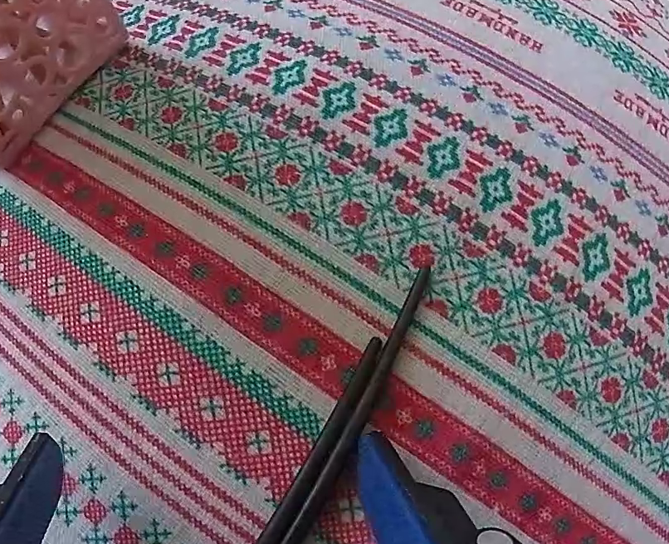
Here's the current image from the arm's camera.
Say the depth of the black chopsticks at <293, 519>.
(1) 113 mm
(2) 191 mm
1
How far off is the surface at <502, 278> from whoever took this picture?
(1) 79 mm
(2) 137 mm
2
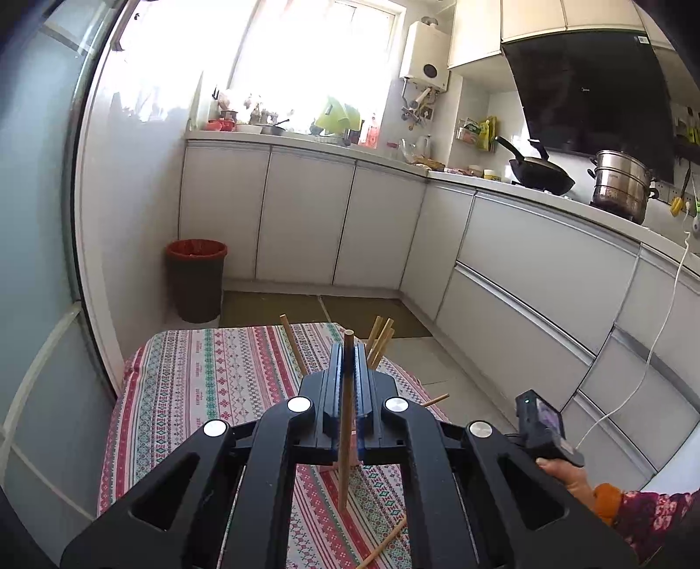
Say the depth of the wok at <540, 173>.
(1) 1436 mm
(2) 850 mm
2
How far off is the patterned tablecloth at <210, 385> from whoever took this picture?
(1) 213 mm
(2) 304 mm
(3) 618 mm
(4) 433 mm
4
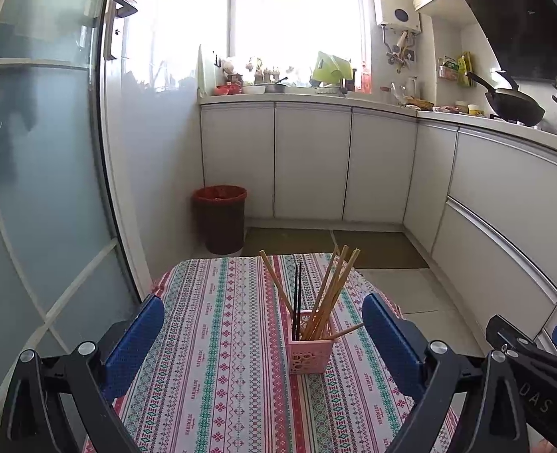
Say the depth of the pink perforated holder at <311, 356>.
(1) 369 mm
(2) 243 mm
1
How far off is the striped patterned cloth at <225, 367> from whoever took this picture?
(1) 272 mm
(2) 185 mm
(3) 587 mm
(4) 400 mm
4
